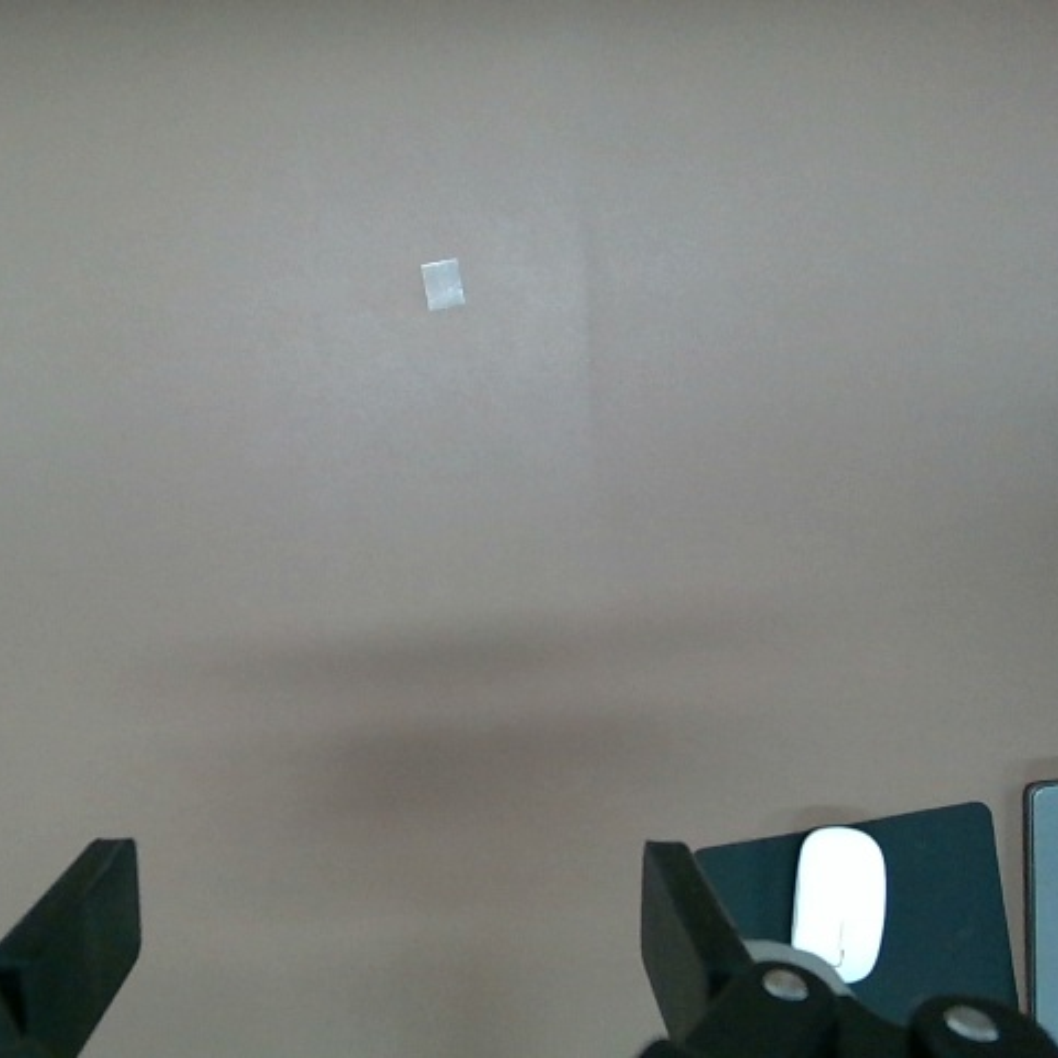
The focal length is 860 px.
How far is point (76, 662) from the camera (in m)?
0.592
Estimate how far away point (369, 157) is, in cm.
53.5
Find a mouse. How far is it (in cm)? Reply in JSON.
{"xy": [843, 891], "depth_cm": 55.9}
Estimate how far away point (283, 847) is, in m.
0.604
